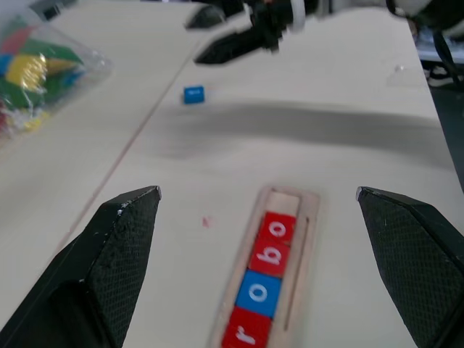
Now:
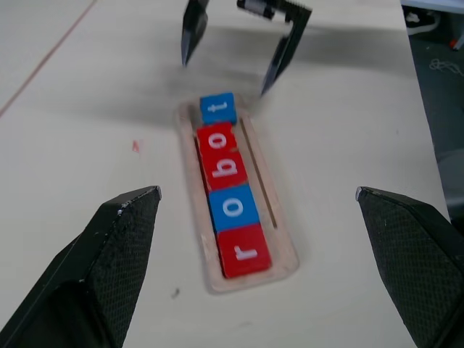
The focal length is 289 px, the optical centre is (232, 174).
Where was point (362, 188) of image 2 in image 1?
on the gripper
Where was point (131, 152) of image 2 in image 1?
[200, 227]
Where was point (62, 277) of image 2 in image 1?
on the gripper
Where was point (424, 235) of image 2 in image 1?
on the gripper
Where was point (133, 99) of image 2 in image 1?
[199, 179]
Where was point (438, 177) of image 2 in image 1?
out of view
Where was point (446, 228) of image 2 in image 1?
on the gripper
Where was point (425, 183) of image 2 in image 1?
out of view
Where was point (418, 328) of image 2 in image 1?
on the gripper
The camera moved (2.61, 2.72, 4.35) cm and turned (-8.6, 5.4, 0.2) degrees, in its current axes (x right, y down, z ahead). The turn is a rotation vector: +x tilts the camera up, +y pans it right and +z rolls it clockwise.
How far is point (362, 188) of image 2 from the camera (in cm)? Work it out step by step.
Match in image 1: it moves with the camera, so can't triangulate
Depth ≈ 9.9 cm
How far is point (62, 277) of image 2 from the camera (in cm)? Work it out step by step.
Match in image 1: it moves with the camera, so can't triangulate
Depth ≈ 5.7 cm
